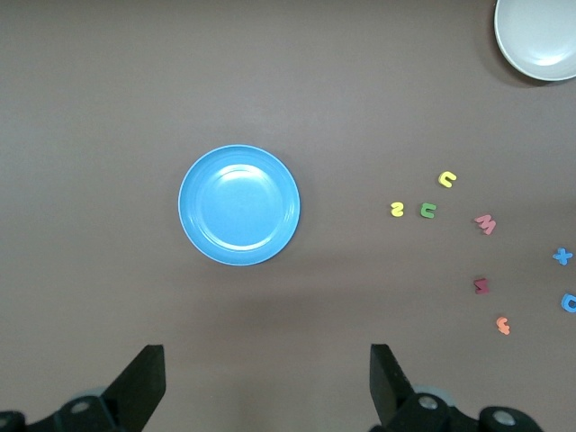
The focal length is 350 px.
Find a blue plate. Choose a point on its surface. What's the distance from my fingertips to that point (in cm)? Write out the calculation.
Where the fingertips would meet: at (268, 351), depth ≈ 16.4 cm
Blue plate: at (238, 198), depth ≈ 58.2 cm
Ahead = object depth - fingertip depth = 58.2 - 16.4 = 41.8 cm
Right of the fingertips ≈ -7.6 cm
Down from the fingertips ≈ -9.8 cm
Straight-line distance = sqrt(ahead^2 + right^2 + down^2) = sqrt(41.8^2 + (-7.6)^2 + (-9.8)^2) = 43.6 cm
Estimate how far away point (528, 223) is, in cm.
60.2
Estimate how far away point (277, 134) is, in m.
0.58
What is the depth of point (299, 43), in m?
0.56
